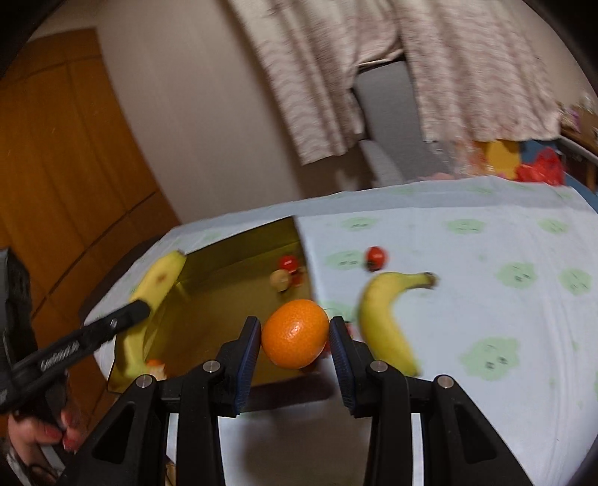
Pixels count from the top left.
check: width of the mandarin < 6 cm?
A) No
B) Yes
B
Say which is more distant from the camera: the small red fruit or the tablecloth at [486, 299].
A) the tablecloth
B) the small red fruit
B
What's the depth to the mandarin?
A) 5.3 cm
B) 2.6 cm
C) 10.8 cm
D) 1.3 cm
C
